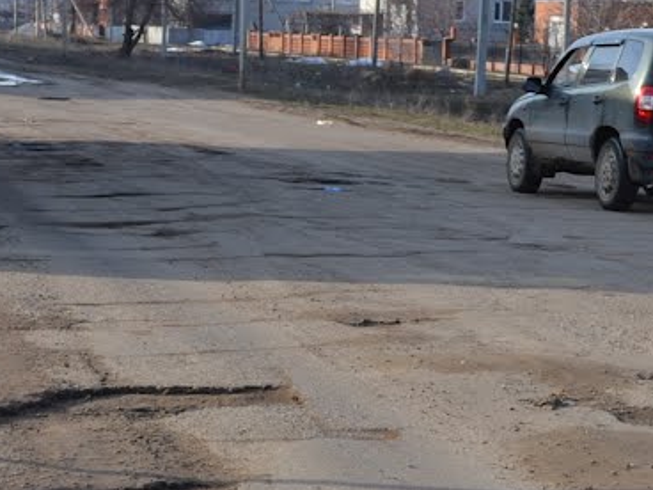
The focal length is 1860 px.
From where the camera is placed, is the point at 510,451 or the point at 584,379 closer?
the point at 510,451

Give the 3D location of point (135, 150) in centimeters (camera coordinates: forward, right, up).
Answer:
(2460, -253, 126)

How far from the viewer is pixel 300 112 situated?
1484 inches

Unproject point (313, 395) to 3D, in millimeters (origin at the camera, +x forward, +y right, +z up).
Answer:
(9275, -66, -749)

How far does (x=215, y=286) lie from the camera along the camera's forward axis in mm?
12618

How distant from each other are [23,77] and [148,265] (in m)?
38.2

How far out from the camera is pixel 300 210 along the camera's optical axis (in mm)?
17687

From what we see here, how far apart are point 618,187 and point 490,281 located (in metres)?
5.48

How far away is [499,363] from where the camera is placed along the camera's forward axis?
10.2 metres

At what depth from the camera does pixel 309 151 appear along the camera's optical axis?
1006 inches

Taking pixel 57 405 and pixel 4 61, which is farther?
pixel 4 61

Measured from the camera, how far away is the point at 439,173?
898 inches

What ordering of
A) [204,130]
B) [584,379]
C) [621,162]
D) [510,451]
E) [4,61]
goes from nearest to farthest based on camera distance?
[510,451], [584,379], [621,162], [204,130], [4,61]

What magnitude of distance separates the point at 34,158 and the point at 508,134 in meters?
5.83

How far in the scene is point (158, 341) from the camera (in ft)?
34.4

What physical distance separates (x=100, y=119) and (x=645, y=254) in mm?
17631

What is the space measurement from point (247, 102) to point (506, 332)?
31213mm

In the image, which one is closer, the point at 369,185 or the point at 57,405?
the point at 57,405

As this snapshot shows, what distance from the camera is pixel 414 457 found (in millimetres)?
8037

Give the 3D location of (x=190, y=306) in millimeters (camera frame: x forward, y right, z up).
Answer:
(11734, -859, -387)

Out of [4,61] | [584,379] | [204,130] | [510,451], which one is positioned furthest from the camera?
[4,61]

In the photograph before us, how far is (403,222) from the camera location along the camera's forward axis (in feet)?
55.7

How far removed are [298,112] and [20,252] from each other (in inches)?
944
